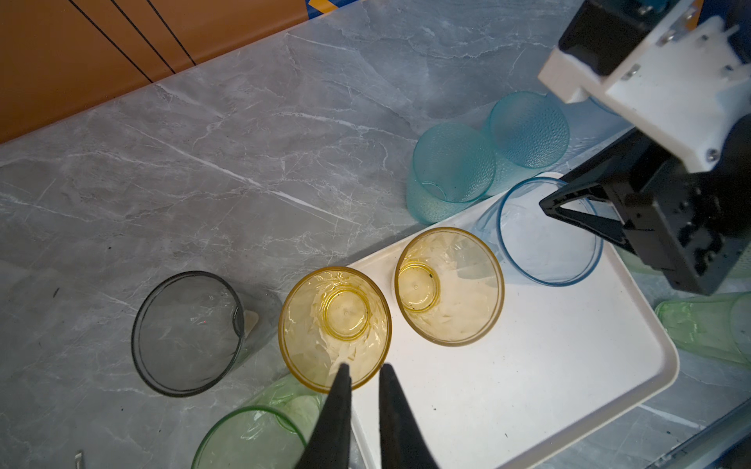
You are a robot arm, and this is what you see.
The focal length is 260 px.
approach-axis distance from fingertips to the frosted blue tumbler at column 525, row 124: 0.216 meters
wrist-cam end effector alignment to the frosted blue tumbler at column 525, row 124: 0.163 meters right, 0.058 meters up
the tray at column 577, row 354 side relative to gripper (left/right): Right
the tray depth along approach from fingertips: 0.157 meters
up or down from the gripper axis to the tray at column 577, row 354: Down
